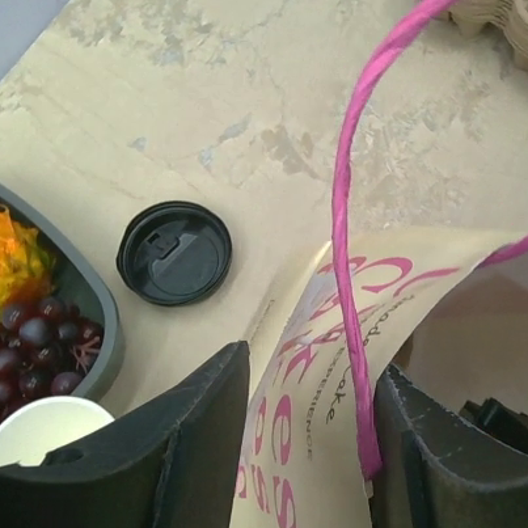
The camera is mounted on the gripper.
(1) How far is the lidless white cup @ (x=46, y=425) beyond where the jaws currently end, along the gripper axis?
Solution: Roughly 5.4 centimetres.
(2) How far in front of the tool tip does the dark fruit tray @ (x=76, y=290) sit along the gripper's pointing direction, ignoring sideways offset?
Solution: Approximately 18.6 centimetres.
(3) Give the lateral move that would center the gripper on the lidless white cup @ (x=46, y=425).
Solution: For the lidless white cup @ (x=46, y=425): 16.4 centimetres to the left.
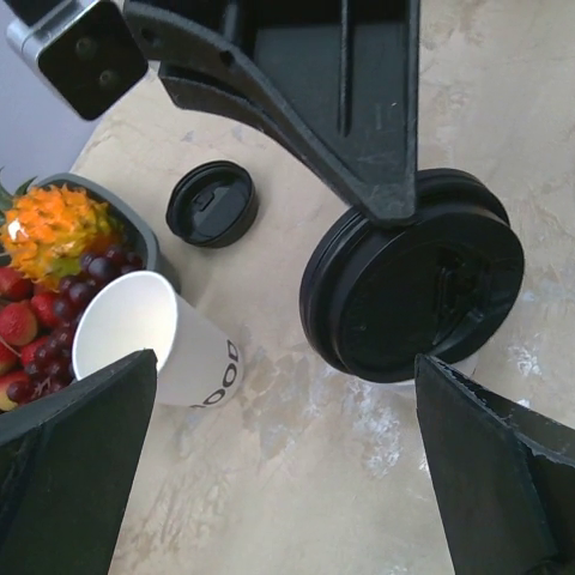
(4) How far is the lidless white cup @ (x=138, y=312) beyond where the jaws currently end, along the gripper axis?
Solution: Roughly 14.0 centimetres.
(5) How far in front of the tool tip does the black lid @ (x=212, y=209) sit along the gripper's pointing direction, ignoring sideways offset?
Solution: Approximately 28.8 centimetres.
(6) Give the lateral move that would center the gripper on the lidless white cup @ (x=138, y=312).
Solution: For the lidless white cup @ (x=138, y=312): 11.8 centimetres to the left.
